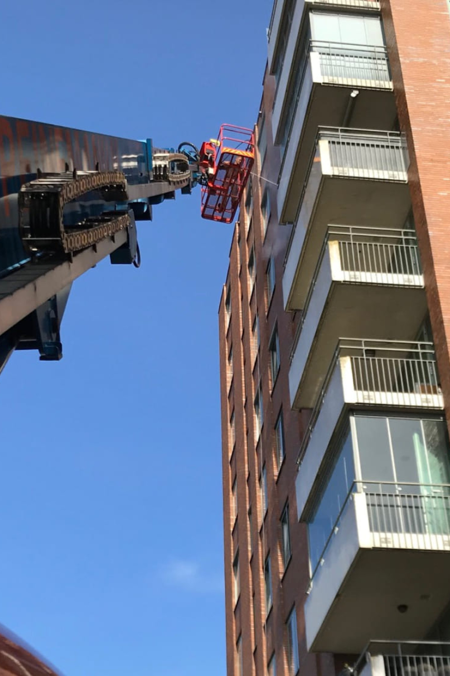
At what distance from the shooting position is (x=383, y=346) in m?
19.5

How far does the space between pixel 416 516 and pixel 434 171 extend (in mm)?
7137

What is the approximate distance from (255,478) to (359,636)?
13.3 metres

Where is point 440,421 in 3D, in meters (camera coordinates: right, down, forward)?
(3.59, 1.38, 16.58)

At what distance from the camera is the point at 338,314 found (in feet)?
63.7

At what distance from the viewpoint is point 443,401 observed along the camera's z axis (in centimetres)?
1667

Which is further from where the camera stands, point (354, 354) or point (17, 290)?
point (354, 354)

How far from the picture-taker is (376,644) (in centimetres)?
1513

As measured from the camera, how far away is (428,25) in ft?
70.9

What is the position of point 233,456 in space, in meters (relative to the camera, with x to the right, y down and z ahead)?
(0.33, 4.38, 36.81)

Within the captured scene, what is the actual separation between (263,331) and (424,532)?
1668 centimetres

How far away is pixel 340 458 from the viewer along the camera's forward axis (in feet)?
56.0

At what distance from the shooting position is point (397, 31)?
21547 mm

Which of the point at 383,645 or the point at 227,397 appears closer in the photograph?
the point at 383,645

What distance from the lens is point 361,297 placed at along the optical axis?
1895 cm

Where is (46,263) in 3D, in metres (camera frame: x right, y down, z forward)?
(-2.99, -1.25, 16.59)

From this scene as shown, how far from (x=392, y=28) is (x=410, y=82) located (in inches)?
77.1

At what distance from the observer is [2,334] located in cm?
1716

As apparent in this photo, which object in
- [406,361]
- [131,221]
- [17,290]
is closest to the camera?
[17,290]

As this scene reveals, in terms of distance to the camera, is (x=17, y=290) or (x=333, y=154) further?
(x=333, y=154)

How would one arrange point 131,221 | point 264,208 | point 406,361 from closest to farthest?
point 406,361 → point 131,221 → point 264,208

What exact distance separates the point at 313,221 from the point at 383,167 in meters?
1.95

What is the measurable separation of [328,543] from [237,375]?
20.5 meters
